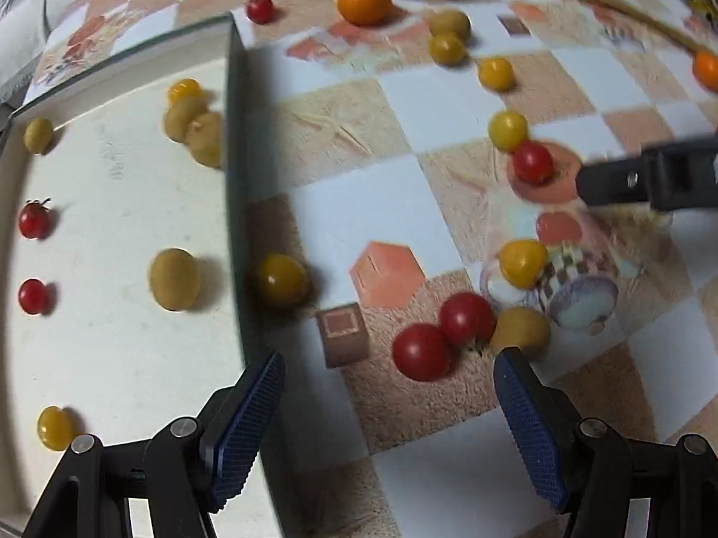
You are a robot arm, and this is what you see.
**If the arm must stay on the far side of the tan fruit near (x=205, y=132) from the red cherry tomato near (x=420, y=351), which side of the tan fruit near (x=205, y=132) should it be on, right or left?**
left

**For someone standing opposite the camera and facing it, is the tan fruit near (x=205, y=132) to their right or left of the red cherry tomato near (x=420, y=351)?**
right

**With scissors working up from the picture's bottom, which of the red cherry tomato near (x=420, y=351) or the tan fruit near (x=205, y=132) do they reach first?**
the red cherry tomato

